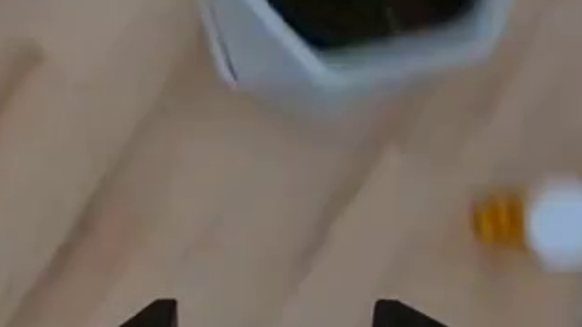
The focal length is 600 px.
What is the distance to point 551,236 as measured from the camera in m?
0.353

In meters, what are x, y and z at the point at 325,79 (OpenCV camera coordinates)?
(0.013, -0.033, 0.246)

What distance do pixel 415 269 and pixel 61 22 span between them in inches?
10.84

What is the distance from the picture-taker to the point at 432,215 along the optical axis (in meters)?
0.409

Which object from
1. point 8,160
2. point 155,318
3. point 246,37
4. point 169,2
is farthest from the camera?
point 169,2

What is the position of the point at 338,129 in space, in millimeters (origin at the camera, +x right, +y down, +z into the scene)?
(30, -21, 395)

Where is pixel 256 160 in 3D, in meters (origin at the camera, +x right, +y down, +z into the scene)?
(-0.023, -0.001, 0.381)

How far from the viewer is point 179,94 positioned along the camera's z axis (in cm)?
37.1

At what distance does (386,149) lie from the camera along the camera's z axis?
403mm

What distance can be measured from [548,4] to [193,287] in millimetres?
308

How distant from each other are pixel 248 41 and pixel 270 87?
0.039 metres

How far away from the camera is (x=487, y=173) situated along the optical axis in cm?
42.1

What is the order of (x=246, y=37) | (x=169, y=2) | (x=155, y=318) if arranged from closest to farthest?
(x=155, y=318)
(x=246, y=37)
(x=169, y=2)

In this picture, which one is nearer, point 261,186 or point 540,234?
point 540,234

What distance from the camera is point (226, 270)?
372 mm

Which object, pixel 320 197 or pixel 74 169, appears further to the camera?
pixel 320 197

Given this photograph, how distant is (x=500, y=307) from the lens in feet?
1.378

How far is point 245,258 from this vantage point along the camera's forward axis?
376mm

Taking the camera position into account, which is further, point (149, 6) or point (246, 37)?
point (149, 6)

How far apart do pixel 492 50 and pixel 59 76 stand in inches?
11.20

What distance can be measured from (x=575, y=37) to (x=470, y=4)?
0.696 feet

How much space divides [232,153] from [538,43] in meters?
0.226

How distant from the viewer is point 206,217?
1.217 ft
